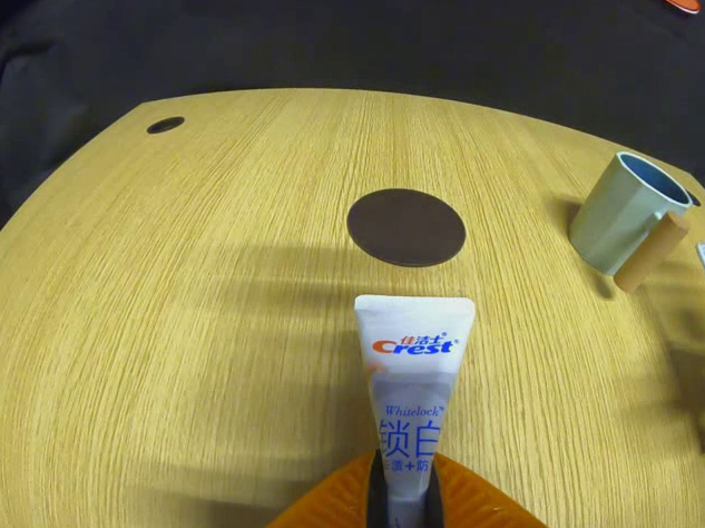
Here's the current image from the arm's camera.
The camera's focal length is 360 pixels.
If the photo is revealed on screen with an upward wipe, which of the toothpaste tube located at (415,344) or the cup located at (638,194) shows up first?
the toothpaste tube

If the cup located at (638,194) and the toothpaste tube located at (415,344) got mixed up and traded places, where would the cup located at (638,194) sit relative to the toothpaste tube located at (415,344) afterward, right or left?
left

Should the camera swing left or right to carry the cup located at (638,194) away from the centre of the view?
left

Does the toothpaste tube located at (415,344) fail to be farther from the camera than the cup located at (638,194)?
yes

